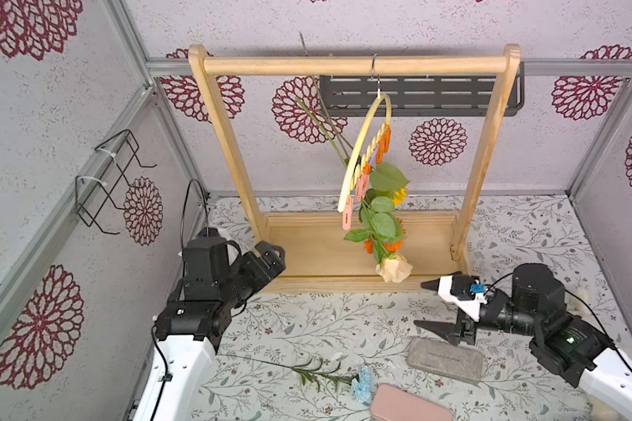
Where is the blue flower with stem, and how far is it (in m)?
(362, 378), 0.822 m
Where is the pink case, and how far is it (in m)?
(416, 415), 0.807 m
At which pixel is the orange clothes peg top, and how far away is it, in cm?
(386, 136), 95.8 cm
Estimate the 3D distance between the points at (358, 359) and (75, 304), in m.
0.581
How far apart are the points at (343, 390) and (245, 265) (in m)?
0.369
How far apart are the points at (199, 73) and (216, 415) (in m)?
0.674
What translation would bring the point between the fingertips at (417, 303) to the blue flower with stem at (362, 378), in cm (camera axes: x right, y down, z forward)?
-9.8, 18.3, 14.2
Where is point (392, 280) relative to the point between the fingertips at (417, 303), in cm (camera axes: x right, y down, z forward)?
-3.4, -2.4, 14.1
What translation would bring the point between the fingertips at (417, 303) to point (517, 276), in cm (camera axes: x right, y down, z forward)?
13.1, -6.0, -11.8
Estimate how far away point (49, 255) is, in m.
0.656
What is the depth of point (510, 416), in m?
0.827
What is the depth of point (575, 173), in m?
1.224
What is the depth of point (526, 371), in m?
0.885
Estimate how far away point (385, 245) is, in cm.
83.9
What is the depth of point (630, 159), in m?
1.027
